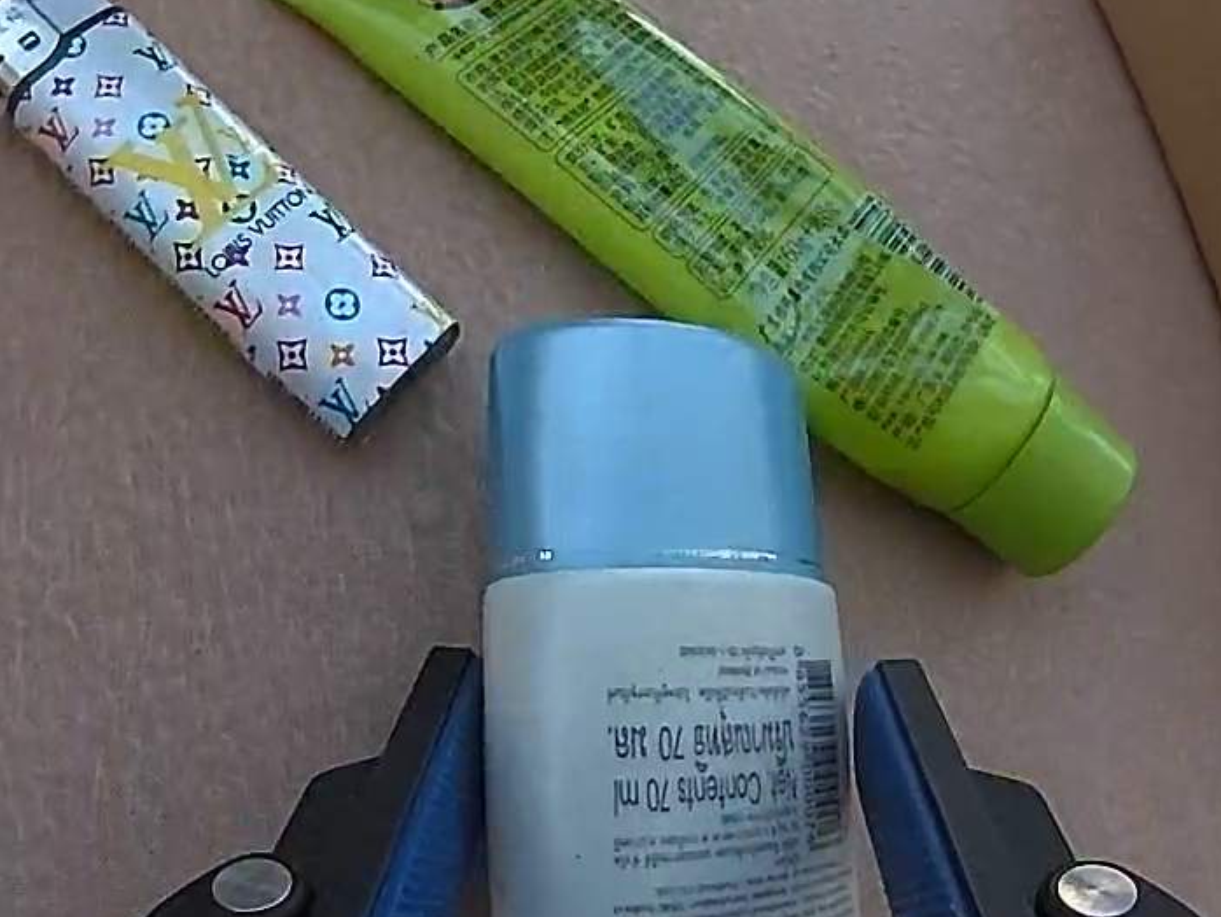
To move the patterned lighter farther from the middle of the picture, which way would it have to go, right or left?
Answer:
left
Which way, right or left in the camera view, would the patterned lighter need to slide to close the horizontal gap with the green tube?
Answer:
right
Scanning the photo bottom row first and moving up, which gets encountered later, the green tube or the light blue cap @ (x=653, y=452)?
Answer:
the green tube
